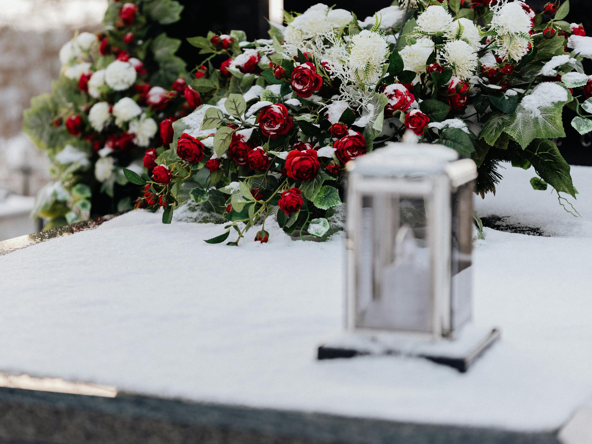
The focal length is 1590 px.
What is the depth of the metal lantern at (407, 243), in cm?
242.0
